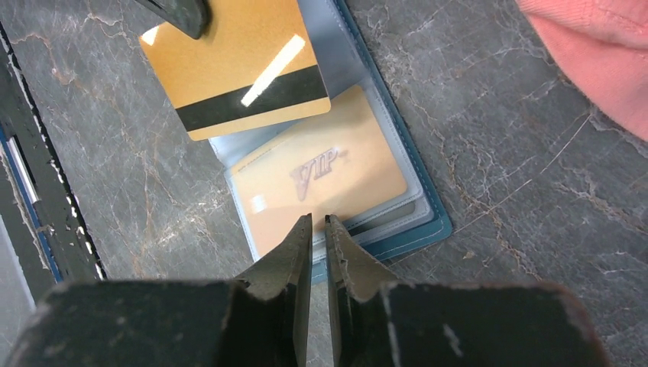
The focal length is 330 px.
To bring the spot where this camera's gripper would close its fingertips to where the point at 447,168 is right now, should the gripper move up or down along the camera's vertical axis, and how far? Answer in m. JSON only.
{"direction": "up", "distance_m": 0.024}

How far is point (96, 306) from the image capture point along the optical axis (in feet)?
0.10

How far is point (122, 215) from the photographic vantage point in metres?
0.25

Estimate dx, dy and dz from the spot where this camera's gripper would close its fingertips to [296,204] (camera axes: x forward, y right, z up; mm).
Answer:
(16, -11, 7)

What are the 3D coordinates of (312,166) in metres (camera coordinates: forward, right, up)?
(0.161, -0.005, 0.009)

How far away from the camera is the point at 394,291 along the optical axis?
0.126 feet

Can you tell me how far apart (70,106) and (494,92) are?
1.012 ft

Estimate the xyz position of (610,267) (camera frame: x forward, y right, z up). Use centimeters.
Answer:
(12.2, 10.8, -3.1)

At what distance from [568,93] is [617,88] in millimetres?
15

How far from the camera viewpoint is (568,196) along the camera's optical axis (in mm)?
126

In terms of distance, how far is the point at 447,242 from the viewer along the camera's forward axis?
147 millimetres

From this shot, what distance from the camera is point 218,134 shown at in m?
0.16

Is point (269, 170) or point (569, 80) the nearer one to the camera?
point (569, 80)

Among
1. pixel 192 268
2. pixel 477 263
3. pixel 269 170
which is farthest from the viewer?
pixel 192 268

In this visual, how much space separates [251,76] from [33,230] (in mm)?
313

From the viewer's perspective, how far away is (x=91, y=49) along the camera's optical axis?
24.9 cm

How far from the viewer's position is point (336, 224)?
5.32 inches

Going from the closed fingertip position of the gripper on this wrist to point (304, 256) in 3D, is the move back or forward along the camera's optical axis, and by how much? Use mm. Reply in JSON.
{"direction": "back", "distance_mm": 36}

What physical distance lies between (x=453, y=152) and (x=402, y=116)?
28mm

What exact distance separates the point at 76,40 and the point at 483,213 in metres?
0.31

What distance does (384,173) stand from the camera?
0.485 ft

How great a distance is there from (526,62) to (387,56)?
56 mm

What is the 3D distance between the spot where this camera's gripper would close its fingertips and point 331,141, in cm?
3.8

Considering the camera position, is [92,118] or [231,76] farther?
[92,118]

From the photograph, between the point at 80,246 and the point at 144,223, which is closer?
the point at 144,223

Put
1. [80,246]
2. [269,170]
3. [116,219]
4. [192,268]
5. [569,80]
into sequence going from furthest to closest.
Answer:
[80,246]
[116,219]
[192,268]
[269,170]
[569,80]

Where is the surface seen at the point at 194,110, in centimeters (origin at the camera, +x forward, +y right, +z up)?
(15.4, -6.0, 3.5)
